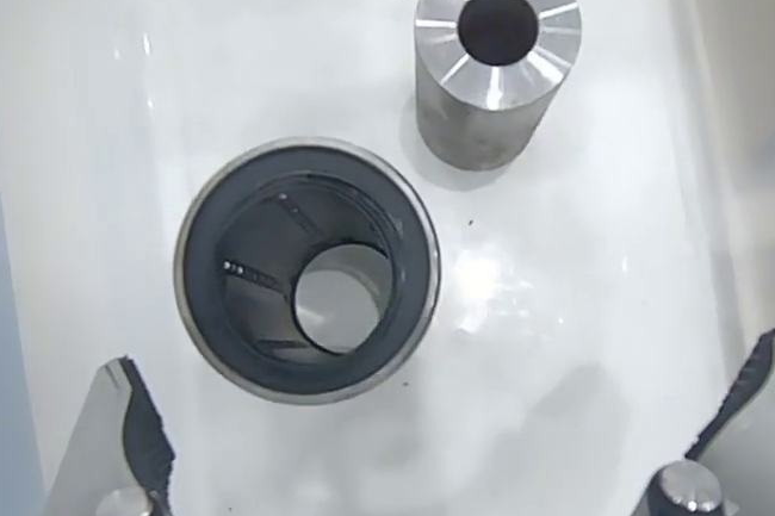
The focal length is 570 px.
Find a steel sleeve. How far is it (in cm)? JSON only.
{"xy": [479, 119], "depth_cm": 13.4}
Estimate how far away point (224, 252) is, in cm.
11.4
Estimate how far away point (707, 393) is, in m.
0.178
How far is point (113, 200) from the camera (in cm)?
17.4
